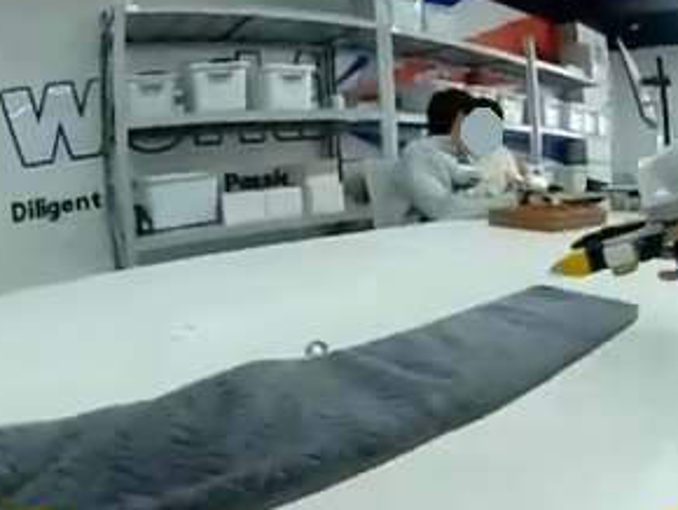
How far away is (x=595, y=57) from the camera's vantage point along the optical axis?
4.447 meters

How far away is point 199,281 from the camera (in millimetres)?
880

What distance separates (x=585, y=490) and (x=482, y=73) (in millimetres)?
4325

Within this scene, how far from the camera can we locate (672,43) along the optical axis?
4641mm

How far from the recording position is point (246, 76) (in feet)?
7.947

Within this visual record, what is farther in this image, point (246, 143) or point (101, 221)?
point (246, 143)

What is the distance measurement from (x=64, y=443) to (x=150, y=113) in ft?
7.178

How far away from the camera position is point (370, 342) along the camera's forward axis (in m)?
0.494

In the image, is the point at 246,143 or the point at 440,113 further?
the point at 246,143

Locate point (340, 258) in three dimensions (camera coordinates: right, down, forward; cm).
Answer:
(0.2, 0.7, 102.4)

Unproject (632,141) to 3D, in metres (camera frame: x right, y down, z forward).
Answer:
(3.388, -1.401, 4.961)

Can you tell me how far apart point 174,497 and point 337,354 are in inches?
9.48

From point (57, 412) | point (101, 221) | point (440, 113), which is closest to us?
point (57, 412)

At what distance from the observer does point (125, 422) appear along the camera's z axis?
335mm

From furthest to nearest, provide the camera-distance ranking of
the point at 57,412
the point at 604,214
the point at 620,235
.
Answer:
1. the point at 604,214
2. the point at 620,235
3. the point at 57,412

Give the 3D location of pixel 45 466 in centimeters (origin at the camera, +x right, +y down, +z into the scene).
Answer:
(-20.2, 13.9, 27.3)

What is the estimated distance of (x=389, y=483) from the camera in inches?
10.63

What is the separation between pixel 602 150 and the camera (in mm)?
4490

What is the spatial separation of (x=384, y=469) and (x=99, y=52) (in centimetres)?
282.5

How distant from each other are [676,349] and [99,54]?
113.09 inches

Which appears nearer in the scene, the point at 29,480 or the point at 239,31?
the point at 29,480

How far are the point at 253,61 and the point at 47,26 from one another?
4.243ft

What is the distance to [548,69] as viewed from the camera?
377.3 cm
